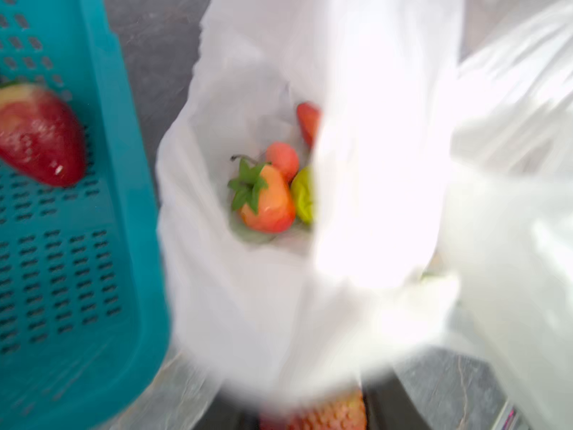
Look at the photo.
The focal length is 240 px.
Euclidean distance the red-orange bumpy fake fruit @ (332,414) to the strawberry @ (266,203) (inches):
4
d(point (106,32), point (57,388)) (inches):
8
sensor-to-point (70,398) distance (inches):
5
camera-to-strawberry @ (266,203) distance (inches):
6
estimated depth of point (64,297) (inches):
8
